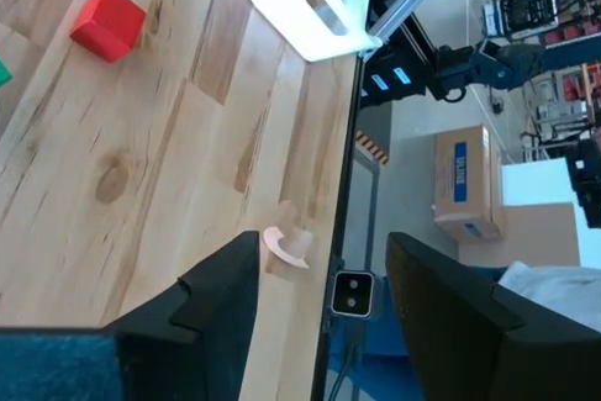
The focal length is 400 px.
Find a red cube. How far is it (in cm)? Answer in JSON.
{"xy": [106, 30], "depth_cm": 24.0}
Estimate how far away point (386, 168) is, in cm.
268.2
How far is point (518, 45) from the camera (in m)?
0.67
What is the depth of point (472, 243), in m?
3.43
